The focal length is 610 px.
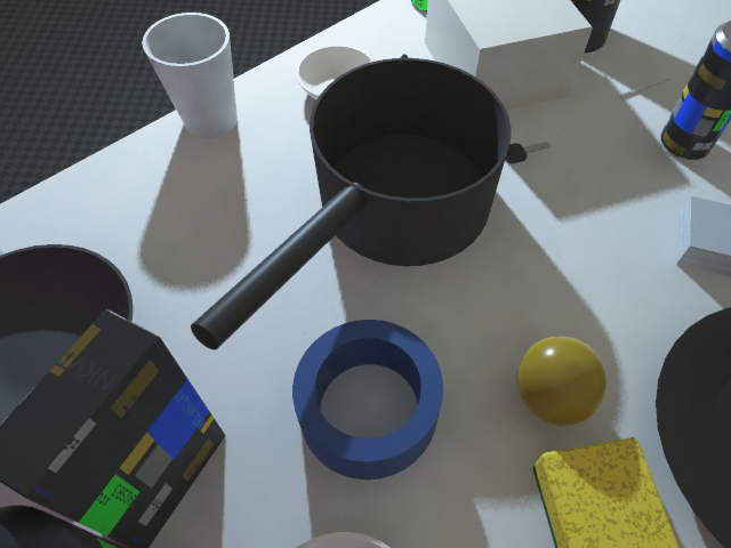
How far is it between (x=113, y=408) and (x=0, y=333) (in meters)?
0.258

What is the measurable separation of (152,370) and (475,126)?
1.239 feet

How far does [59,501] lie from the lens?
12.22 inches

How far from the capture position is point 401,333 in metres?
0.457

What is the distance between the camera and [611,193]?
59.0cm

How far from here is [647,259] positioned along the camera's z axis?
1.793ft

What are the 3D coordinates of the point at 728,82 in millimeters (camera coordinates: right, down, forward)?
(327, -173, 526)

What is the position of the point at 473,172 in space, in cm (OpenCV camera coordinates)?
(10.8, -10.1, 60.1)

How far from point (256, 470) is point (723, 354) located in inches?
15.13

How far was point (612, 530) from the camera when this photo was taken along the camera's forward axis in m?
0.392

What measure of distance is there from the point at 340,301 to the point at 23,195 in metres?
0.323

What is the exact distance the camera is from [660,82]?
67.6 centimetres

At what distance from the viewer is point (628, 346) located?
0.500 metres

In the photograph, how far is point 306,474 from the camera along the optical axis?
0.450 metres

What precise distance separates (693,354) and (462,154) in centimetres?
28.7

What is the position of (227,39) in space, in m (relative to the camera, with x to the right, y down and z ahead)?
(-0.125, -0.215, 0.567)

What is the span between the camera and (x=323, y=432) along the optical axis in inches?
16.46
